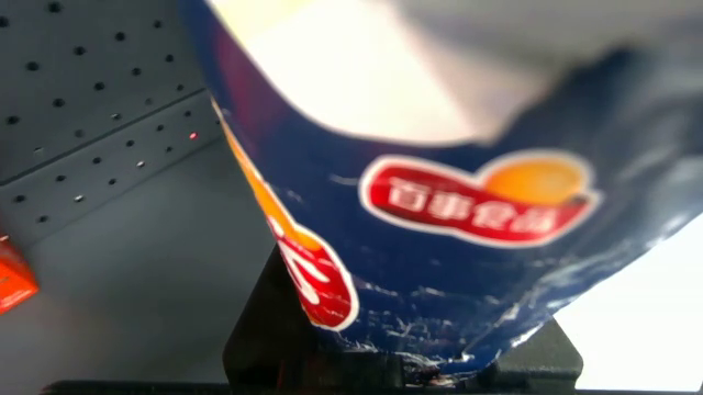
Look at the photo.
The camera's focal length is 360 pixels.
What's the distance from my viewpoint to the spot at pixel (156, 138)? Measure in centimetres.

~29 centimetres

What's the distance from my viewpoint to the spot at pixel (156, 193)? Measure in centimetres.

~30 centimetres

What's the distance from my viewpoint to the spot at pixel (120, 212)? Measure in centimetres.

~28 centimetres

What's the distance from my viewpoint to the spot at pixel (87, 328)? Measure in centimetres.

~23 centimetres

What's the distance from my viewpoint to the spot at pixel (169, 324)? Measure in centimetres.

~24 centimetres

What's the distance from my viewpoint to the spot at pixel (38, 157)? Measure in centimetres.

~23 centimetres

